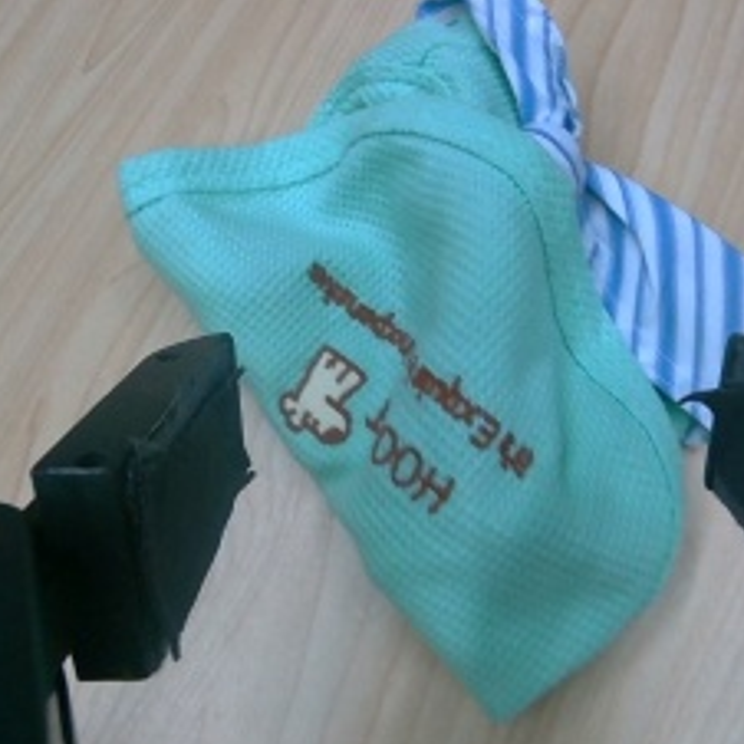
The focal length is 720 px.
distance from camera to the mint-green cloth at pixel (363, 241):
20.3 cm
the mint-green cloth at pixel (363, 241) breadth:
8.9 cm
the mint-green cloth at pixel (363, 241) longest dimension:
15.8 cm
